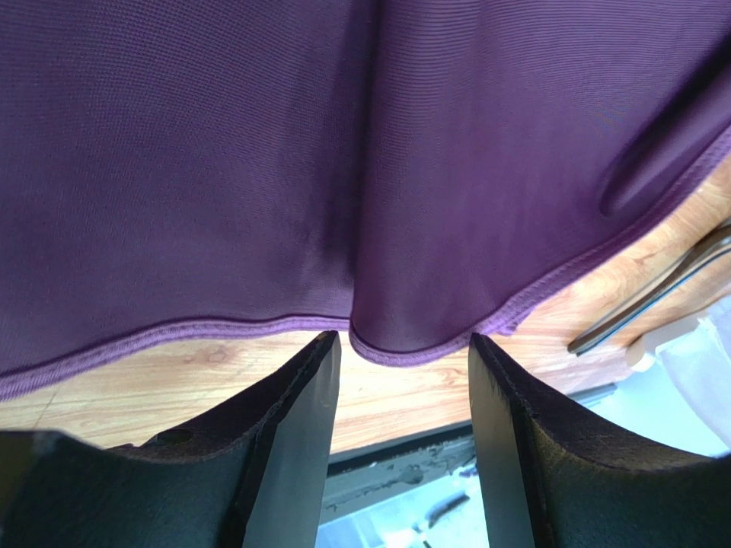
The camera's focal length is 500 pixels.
What's the depth to the point at (288,332)?
A) 32 inches
B) 19 inches
C) 11 inches
D) 7 inches
Answer: D
Distance, the point at (288,332) to the point at (436,180)?
A) 21 inches
B) 3 inches
C) 11 inches
D) 6 inches
Answer: B
What's the range from the camera to the point at (567,59)? Round it.
Answer: 5 inches.
